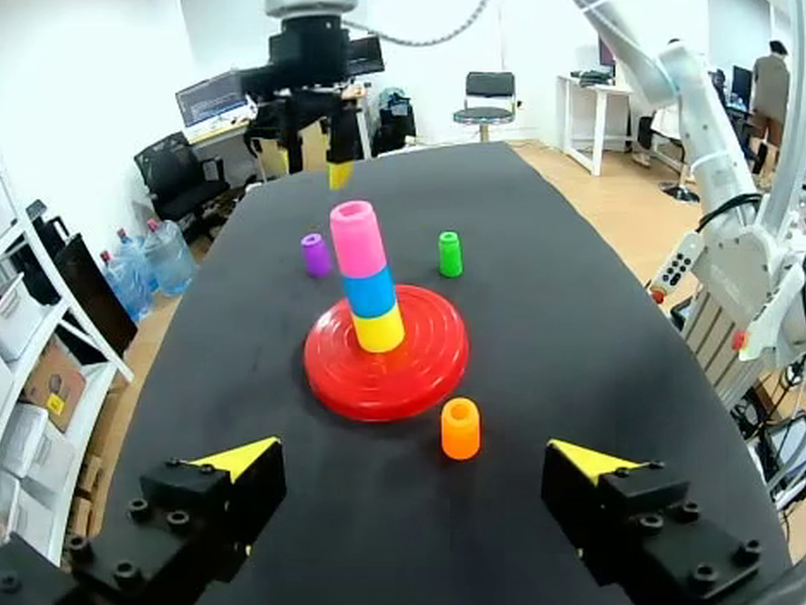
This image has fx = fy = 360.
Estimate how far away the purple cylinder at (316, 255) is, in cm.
52.0
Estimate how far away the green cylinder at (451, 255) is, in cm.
47.0
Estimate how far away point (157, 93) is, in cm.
211.9
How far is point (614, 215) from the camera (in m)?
1.986
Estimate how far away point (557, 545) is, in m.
0.216
